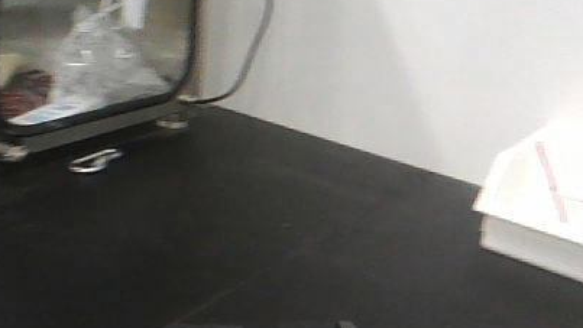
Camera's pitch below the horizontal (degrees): 20
